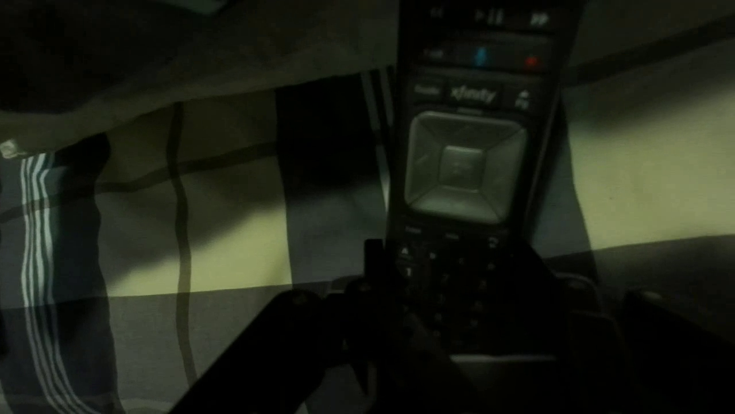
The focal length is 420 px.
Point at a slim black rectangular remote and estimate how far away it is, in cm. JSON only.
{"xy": [483, 49], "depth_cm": 11.1}
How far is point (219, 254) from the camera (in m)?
0.253
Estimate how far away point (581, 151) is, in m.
0.189
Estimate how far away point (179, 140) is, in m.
0.269
